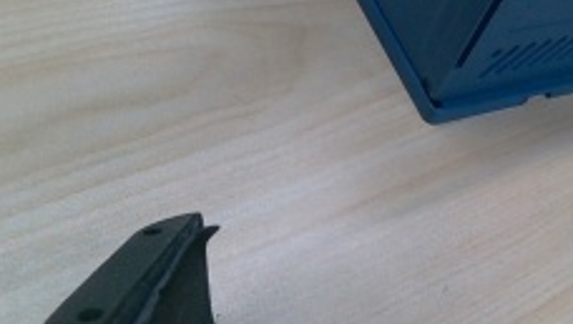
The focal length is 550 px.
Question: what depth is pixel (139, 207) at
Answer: 13.9 cm

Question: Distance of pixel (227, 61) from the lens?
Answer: 16.9 cm

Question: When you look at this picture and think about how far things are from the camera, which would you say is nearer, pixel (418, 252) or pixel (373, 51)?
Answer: pixel (418, 252)

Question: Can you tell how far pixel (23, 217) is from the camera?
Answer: 13.4 cm

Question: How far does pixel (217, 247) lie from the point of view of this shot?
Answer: 13.7 cm

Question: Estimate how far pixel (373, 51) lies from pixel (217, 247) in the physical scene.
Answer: 8.6 cm

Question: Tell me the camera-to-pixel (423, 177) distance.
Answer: 15.7 cm

